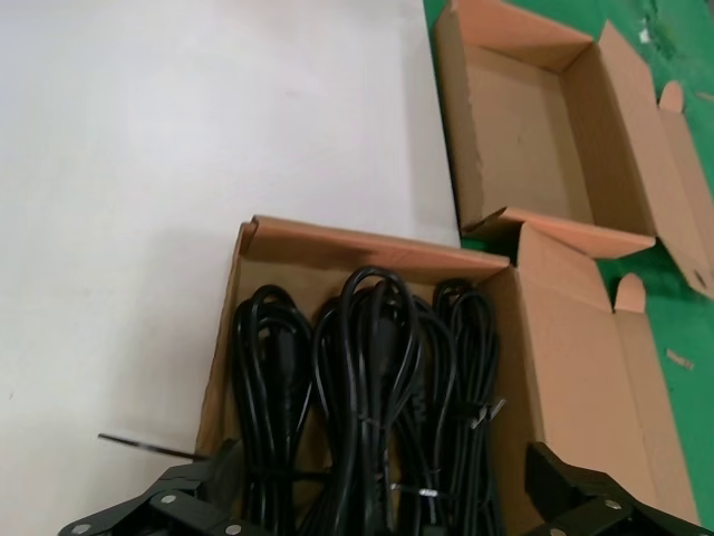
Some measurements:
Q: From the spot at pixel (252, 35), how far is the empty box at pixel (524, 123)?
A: 29 centimeters
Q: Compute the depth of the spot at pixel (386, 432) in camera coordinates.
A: 24 centimeters
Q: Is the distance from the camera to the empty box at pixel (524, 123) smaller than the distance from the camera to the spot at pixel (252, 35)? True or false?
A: false
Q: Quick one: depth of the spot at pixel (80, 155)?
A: 27 centimeters
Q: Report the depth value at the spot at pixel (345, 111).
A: 36 centimeters
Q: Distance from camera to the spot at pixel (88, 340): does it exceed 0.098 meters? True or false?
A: true
